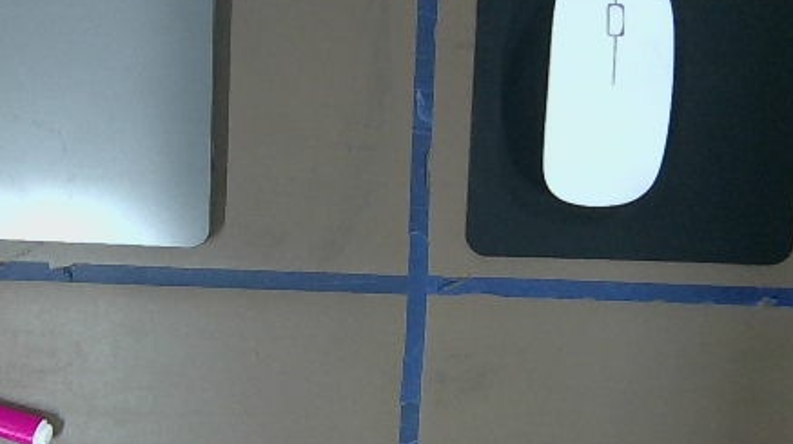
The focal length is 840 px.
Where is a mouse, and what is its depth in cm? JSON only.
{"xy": [614, 44], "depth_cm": 39.5}
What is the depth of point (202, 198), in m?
0.42
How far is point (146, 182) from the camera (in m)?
0.42
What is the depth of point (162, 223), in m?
0.42
